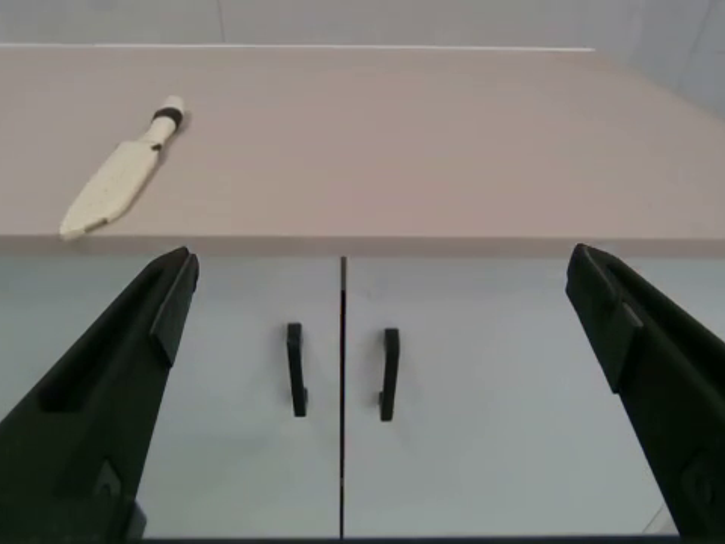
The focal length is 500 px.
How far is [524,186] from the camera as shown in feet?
1.375

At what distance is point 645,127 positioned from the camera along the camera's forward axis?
1.749ft

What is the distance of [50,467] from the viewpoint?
0.065m

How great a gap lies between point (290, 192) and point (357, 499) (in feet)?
1.362

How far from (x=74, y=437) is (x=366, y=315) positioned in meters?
0.339

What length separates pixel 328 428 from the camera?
1.673 ft

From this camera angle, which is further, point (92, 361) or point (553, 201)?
point (553, 201)

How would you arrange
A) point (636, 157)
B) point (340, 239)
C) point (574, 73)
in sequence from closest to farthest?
point (340, 239), point (636, 157), point (574, 73)

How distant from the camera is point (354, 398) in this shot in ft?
1.564

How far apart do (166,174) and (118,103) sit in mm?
188

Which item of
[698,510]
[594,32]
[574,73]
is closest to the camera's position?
[698,510]

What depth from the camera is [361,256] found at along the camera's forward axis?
0.355 metres

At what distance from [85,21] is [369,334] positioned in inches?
28.39

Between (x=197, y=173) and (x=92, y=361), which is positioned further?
(x=197, y=173)

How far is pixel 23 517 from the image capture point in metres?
0.059

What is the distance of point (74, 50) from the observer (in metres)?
0.697

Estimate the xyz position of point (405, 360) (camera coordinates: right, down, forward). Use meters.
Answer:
(0.038, 0.079, 0.444)

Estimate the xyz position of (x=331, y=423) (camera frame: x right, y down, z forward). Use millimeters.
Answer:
(-32, 155, 504)

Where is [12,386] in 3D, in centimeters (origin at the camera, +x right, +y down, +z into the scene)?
(-32.6, 10.6, 44.9)

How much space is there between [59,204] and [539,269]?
14.51 inches

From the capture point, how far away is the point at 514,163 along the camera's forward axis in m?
0.452

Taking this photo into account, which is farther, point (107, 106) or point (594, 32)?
point (594, 32)

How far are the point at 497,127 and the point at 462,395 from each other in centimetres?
27.5
